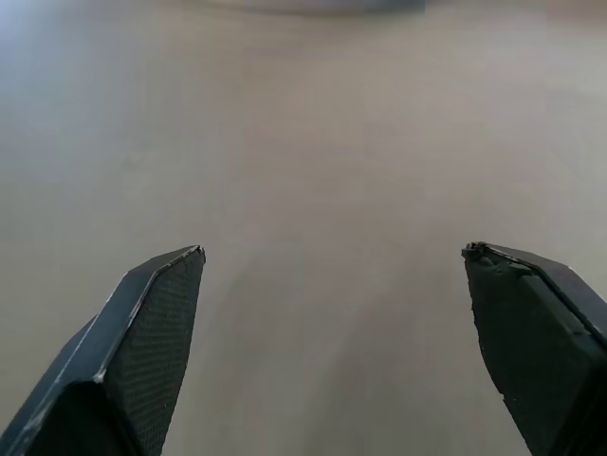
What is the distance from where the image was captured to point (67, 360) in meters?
0.056

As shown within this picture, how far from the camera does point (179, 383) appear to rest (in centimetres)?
8.0

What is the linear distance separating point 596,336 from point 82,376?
0.078 metres

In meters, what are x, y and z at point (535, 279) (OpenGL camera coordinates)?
(0.045, -0.010, -0.070)

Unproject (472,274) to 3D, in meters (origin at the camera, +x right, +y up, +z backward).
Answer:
(0.044, -0.012, -0.093)

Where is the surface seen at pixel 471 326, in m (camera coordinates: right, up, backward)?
(0.036, -0.021, -0.078)

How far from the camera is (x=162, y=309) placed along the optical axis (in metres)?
0.071

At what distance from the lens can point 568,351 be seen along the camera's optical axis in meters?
0.060

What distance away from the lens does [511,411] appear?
0.075 m

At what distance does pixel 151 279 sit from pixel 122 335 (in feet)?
0.042

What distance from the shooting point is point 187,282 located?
90 millimetres

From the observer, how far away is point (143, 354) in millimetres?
66

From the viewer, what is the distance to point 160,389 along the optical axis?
0.233ft

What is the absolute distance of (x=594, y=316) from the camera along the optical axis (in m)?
0.060

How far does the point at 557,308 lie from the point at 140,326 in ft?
0.238
